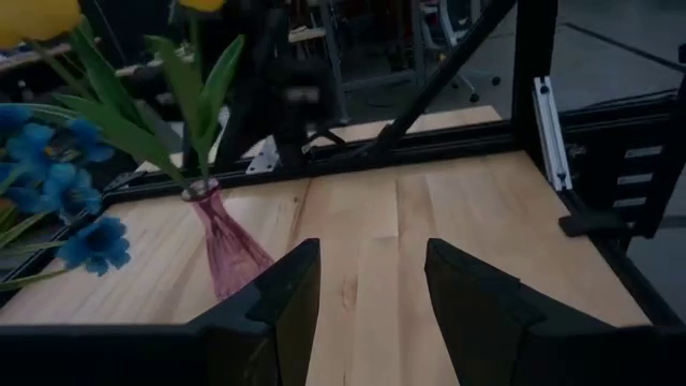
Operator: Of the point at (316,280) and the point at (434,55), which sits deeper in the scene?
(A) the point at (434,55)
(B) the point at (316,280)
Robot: (A)
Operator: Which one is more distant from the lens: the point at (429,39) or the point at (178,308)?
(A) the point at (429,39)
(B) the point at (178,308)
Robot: (A)
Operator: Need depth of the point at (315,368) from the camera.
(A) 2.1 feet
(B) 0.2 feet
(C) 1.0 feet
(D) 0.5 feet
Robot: (C)
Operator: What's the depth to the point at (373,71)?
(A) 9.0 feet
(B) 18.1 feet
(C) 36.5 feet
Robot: (A)
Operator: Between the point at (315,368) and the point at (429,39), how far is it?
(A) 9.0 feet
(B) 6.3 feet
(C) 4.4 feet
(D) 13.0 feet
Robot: (A)
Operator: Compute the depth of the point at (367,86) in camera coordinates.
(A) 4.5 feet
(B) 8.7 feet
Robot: (B)
